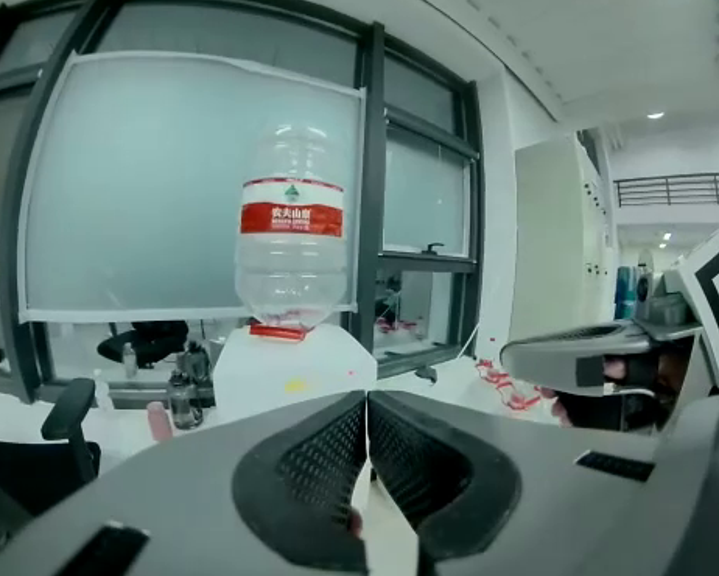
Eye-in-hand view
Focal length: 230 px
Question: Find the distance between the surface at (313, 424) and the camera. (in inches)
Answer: 3

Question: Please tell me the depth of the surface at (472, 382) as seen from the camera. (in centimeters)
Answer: 114

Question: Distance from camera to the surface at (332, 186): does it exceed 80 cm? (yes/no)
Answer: No

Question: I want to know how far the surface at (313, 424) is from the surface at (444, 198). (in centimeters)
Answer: 159

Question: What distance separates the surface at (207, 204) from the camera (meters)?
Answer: 0.84

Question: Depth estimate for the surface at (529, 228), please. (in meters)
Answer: 1.21

